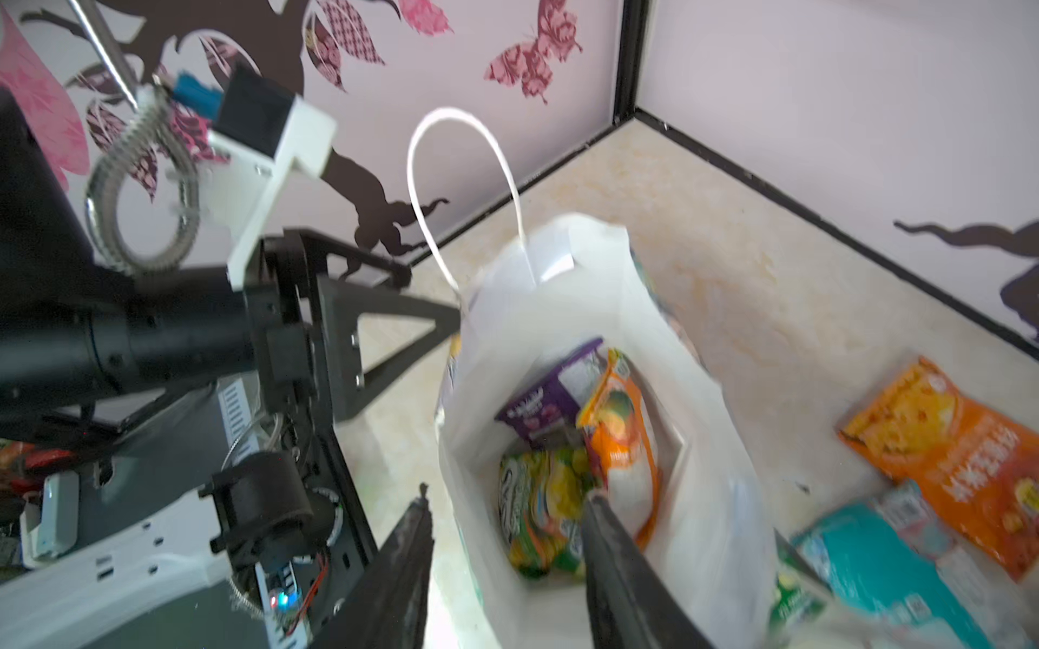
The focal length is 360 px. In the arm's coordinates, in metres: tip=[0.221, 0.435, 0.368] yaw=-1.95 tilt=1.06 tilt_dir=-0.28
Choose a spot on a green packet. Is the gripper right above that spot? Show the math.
Green packet: pixel (543, 478)
Going straight down, the gripper lands at: (552, 551)
Error right in the image ≈ -0.005 m
Error up in the image ≈ 0.056 m
Image right, in the arm's axes = (cos(yaw), sin(yaw)) = (cos(-1.95), sin(-1.95)) = (-0.370, -0.929)
Image up, in the arm's axes = (-sin(yaw), cos(yaw)) = (0.929, -0.370)
Move = error right * image right + error up * image up = -0.005 * (-0.370, -0.929) + 0.056 * (0.929, -0.370) = (0.054, -0.016) m
Target = tip + move = (0.221, 0.435) + (0.054, -0.016) = (0.275, 0.419) m
Distance to move = sqrt(0.054^2 + (-0.016)^2) = 0.056 m
Lined up (within 0.02 m)? 0.056 >= 0.02, so no
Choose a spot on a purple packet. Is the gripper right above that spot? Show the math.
Purple packet: pixel (546, 409)
Going straight down, the gripper lands at: (552, 551)
Error right in the image ≈ 0.003 m
Error up in the image ≈ 0.116 m
Image right, in the arm's axes = (cos(yaw), sin(yaw)) = (cos(-1.95), sin(-1.95)) = (-0.370, -0.929)
Image up, in the arm's axes = (-sin(yaw), cos(yaw)) = (0.929, -0.370)
Move = error right * image right + error up * image up = 0.003 * (-0.370, -0.929) + 0.116 * (0.929, -0.370) = (0.107, -0.046) m
Target = tip + move = (0.221, 0.435) + (0.107, -0.046) = (0.328, 0.389) m
Distance to move = sqrt(0.107^2 + (-0.046)^2) = 0.116 m
Lined up (within 0.02 m)? 0.116 >= 0.02, so no
